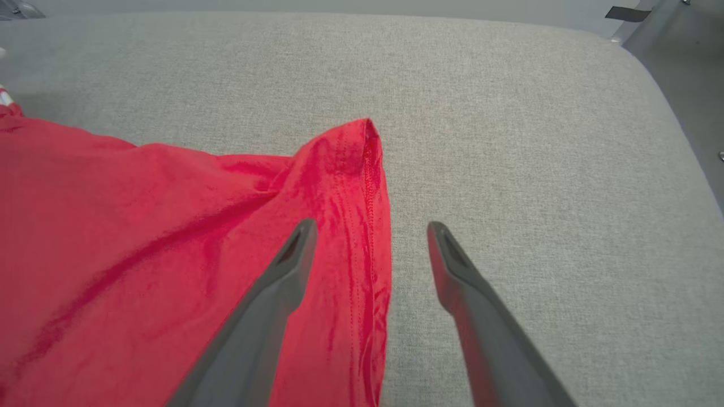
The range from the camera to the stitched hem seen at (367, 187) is 0.20 m.
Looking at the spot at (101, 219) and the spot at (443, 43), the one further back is the spot at (443, 43).
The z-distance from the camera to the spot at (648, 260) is 0.19 m.
